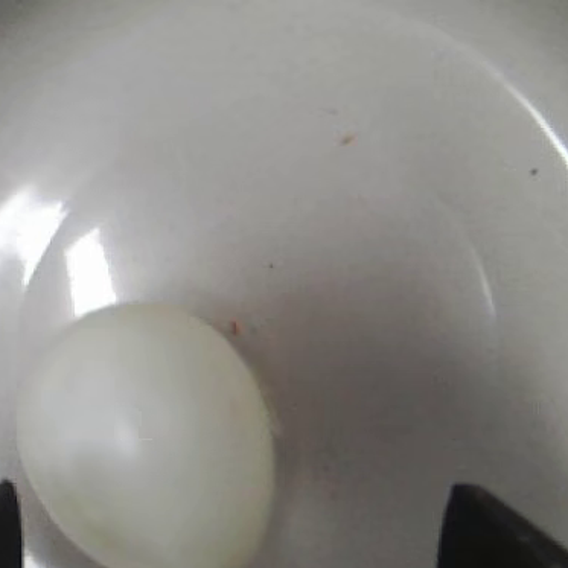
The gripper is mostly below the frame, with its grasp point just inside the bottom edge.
how much sideways and how much vertical for the gripper to target the large beige plate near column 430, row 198
Give it in centimetres. Reply in plain English. Answer: Approximately 4.9 cm right and 4.2 cm up.
find the forward offset of the large beige plate from the fingertips along the approach axis
Give it in centimetres. Reply in plain English. Answer: About 8.1 cm along the axis.
